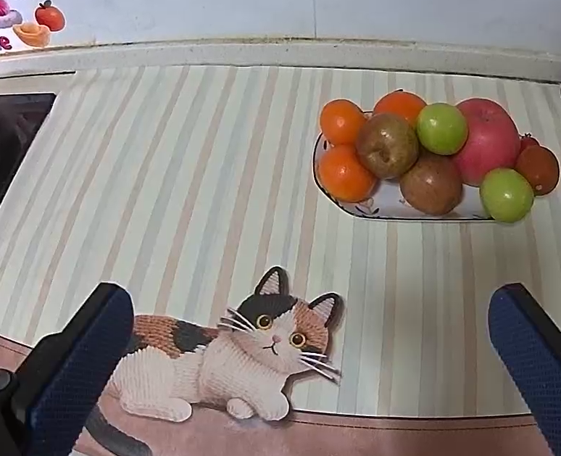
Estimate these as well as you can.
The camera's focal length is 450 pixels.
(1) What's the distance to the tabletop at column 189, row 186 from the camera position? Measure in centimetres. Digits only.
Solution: 54.4
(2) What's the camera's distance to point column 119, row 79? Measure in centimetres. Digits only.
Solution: 65.9
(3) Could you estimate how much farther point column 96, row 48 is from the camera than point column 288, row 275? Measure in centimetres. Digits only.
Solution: 17.8
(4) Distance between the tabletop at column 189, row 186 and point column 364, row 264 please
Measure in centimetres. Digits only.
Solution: 23.2
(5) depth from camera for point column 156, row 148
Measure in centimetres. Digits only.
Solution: 57.9
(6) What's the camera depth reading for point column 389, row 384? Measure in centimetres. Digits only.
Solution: 40.3
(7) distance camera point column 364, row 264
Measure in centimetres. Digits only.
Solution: 46.9
